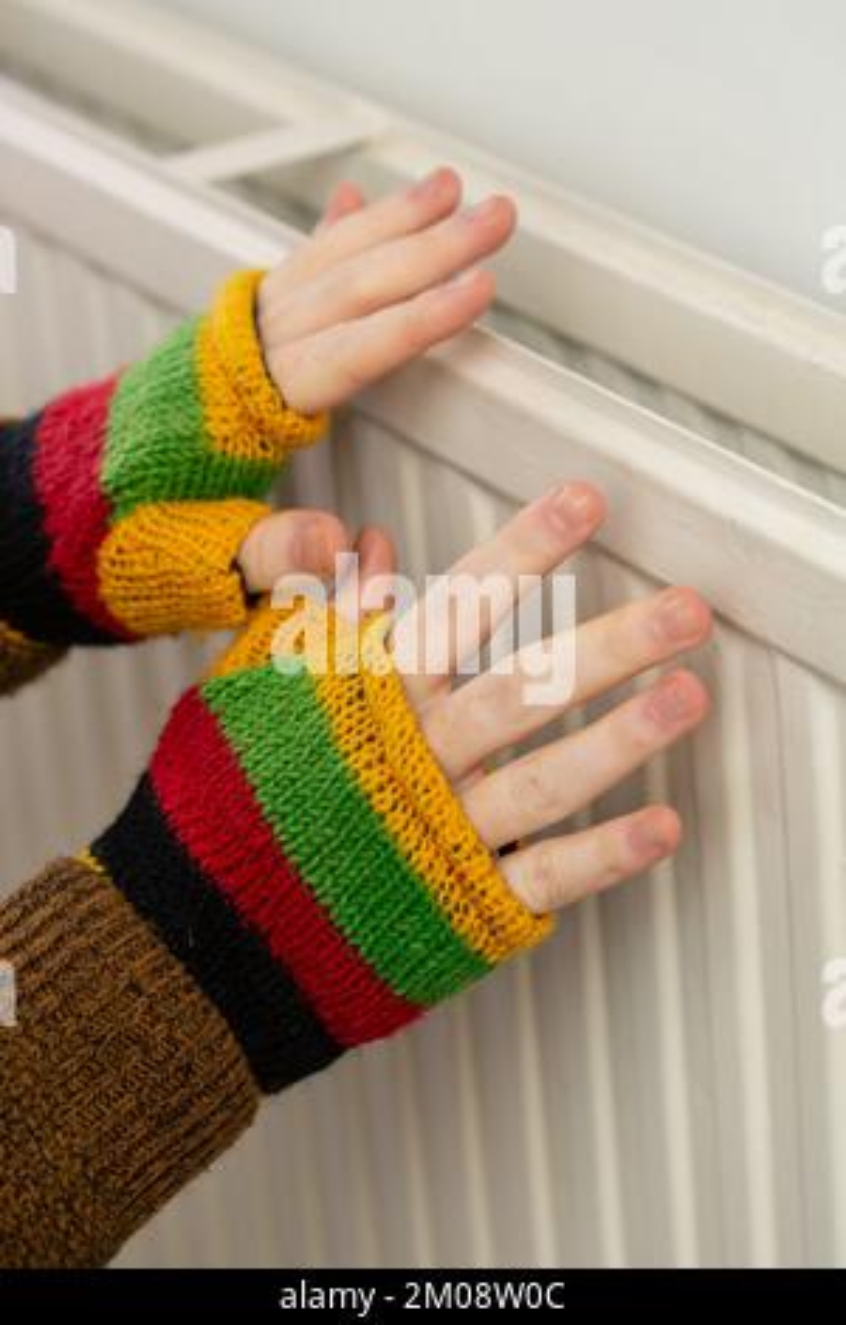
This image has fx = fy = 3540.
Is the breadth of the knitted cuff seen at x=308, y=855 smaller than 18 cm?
yes
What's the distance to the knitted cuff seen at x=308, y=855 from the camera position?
approx. 31.2 in
